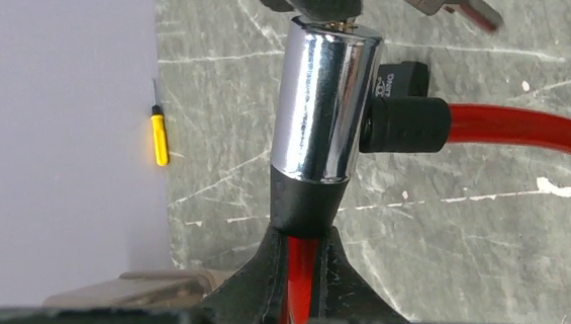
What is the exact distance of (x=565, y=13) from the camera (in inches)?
12.32

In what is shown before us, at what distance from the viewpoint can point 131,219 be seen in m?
0.70

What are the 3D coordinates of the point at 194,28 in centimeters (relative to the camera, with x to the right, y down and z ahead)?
(-13.5, -20.0, 68.5)

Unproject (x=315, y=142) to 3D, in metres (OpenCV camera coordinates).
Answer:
(0.008, -0.005, 0.113)

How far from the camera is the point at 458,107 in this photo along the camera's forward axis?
128mm

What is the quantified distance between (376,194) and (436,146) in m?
0.32

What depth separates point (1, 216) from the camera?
0.59 m

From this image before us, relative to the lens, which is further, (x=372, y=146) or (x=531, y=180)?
(x=531, y=180)

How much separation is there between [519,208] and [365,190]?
155 mm

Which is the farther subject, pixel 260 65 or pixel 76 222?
pixel 76 222

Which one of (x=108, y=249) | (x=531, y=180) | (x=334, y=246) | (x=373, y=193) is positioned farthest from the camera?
(x=108, y=249)

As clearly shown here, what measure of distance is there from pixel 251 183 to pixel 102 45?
1.122ft

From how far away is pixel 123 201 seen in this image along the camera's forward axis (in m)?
0.70

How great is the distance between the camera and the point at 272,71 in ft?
1.82

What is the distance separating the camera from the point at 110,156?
0.69 metres

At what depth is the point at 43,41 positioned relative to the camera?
655 millimetres

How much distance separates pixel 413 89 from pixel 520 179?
11.9 cm

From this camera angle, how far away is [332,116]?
111 mm

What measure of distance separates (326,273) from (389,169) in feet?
1.12

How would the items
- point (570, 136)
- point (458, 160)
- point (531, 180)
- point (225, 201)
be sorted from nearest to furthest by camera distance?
1. point (570, 136)
2. point (531, 180)
3. point (458, 160)
4. point (225, 201)

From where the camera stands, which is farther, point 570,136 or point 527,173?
point 527,173

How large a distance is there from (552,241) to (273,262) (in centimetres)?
29.8

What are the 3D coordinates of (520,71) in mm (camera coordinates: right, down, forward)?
(189, -73, 336)
